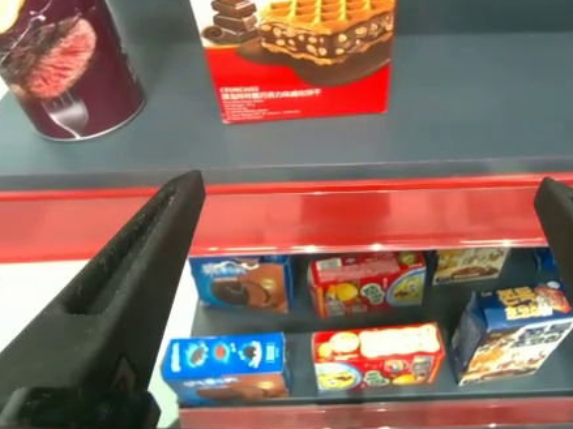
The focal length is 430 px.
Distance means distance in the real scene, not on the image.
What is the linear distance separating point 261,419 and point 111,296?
504mm

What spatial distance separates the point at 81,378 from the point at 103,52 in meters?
0.212

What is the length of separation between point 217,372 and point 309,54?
1.235ft

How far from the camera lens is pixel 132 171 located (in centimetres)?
23.7

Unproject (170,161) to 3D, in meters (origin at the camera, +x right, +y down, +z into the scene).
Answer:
(-0.062, -0.029, 0.239)

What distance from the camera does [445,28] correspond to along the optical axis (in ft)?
0.994

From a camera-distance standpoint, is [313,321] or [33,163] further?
[313,321]

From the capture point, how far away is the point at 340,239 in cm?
23.3

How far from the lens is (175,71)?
296 millimetres

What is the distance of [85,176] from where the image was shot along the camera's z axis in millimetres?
240

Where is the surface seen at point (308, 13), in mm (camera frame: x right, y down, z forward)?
(11, -96, 205)

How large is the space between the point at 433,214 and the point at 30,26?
217mm

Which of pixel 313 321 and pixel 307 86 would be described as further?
pixel 313 321

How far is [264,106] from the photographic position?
0.800ft

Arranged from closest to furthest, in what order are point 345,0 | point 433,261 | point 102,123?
point 345,0 < point 102,123 < point 433,261

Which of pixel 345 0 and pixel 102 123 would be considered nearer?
pixel 345 0

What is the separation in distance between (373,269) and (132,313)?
46.3 cm

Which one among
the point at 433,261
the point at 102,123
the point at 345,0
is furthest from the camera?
the point at 433,261

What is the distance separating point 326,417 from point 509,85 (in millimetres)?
438

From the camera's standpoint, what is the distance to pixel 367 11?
203mm

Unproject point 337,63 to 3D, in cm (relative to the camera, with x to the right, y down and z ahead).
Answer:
(2.7, -8.0, 22.3)

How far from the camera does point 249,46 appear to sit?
21.8 cm

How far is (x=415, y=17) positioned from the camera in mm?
317
